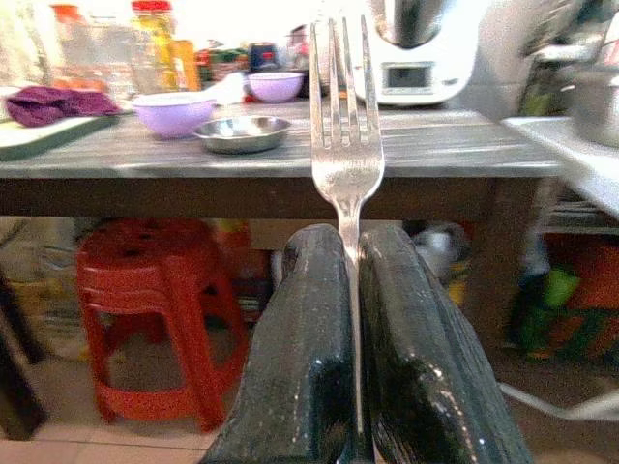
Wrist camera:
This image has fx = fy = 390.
camera depth of the surface at (427,163): 20.8 in
the surface at (18,407) z-depth: 36.3 in
silver four-tined fork (x, y): (345,155)
